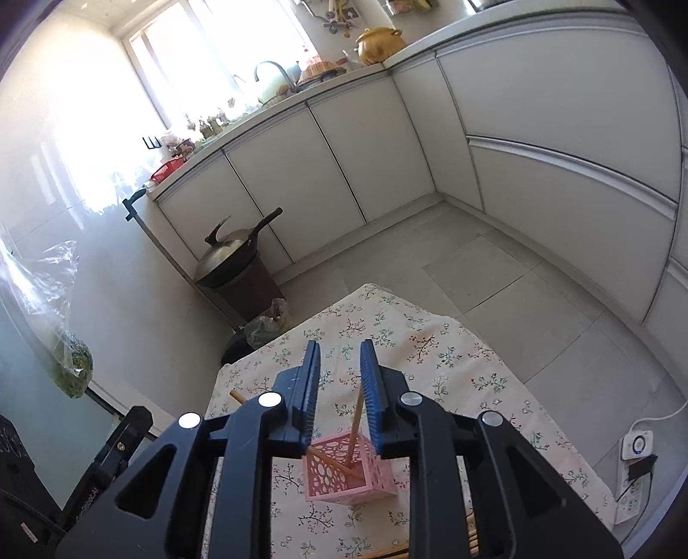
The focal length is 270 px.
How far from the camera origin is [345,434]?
0.854ft

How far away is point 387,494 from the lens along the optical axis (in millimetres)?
239

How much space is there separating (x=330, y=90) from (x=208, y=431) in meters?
1.198

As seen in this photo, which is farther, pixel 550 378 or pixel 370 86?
pixel 370 86

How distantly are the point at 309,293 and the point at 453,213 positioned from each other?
0.796 meters

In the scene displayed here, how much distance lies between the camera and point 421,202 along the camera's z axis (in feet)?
4.167

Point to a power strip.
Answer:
[630, 499]

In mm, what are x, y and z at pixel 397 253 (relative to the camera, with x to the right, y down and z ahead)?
(250, -133, 1139)

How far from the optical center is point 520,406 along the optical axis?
10.38 inches

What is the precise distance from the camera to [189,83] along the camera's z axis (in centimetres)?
115.7

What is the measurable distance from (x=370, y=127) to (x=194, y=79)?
4.217ft

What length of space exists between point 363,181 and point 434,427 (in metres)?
1.208

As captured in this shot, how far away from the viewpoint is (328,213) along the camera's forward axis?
1.205 metres

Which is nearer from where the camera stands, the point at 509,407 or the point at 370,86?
the point at 509,407

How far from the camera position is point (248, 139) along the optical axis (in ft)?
3.101

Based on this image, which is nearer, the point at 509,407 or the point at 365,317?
the point at 509,407

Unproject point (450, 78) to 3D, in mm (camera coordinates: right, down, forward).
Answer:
(348, -650, 593)

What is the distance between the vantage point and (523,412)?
0.840ft
